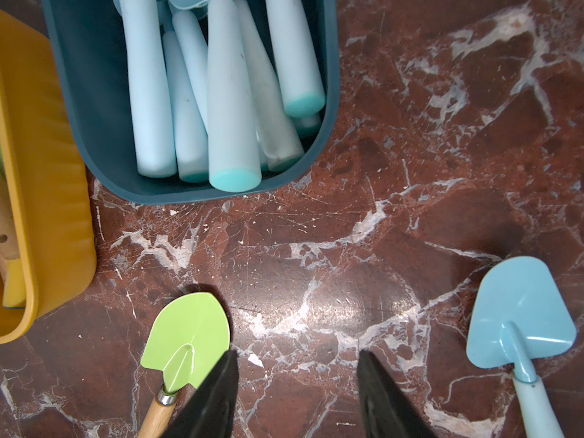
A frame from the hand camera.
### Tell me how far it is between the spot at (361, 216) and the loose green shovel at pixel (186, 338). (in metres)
0.197

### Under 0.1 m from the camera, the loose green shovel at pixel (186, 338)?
No

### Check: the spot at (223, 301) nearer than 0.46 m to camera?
Yes

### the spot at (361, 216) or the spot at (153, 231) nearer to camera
spot at (361, 216)

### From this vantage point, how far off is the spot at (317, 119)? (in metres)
0.160

